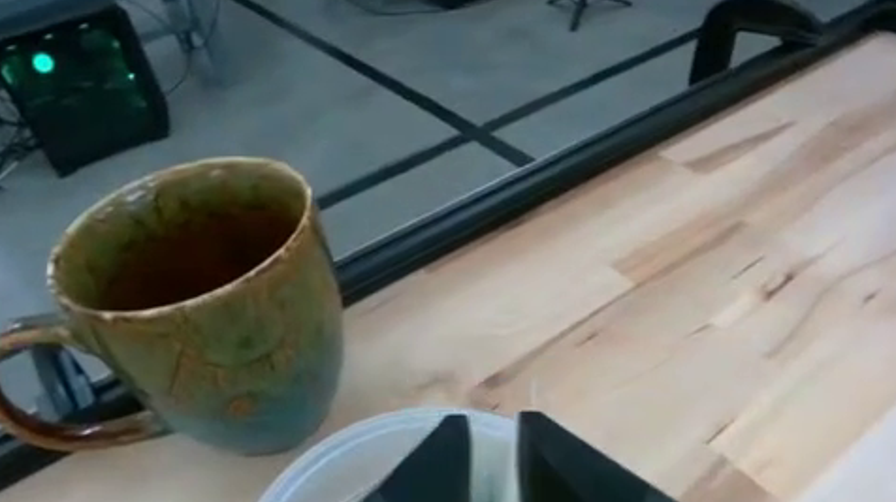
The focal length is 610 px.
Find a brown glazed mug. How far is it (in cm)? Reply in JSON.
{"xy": [189, 273], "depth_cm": 27.8}
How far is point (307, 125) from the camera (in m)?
2.45
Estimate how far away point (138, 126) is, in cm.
250.9
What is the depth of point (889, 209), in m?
0.37
